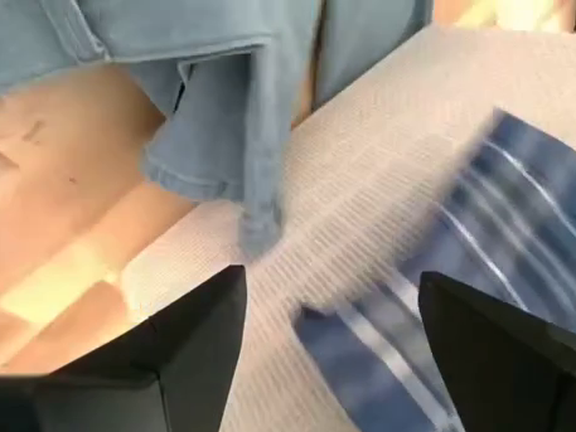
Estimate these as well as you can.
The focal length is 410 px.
Prompt: To fix the centring error on the plaid shirt @ column 545, row 219, should the camera be rotated left or right?
Response: Right.

Prompt: Splitting the image down the middle and listing items per half, on which half's list, left or right, does the limp grey cloth garment @ column 1, row 52 appear?
Response: Left.

